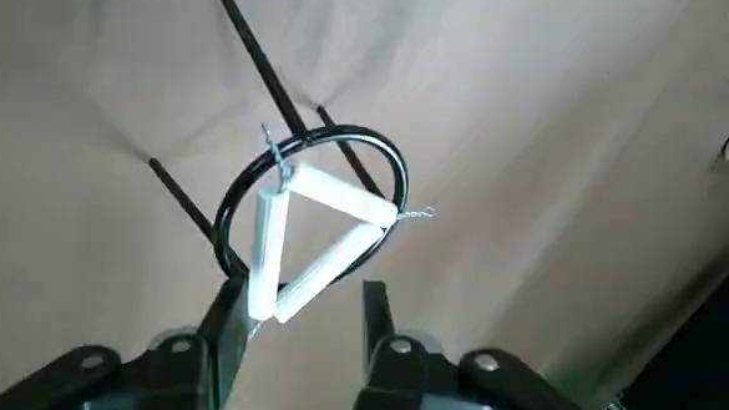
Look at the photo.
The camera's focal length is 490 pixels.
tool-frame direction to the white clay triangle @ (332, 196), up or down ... up
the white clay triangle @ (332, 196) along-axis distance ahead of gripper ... 2.0 centimetres
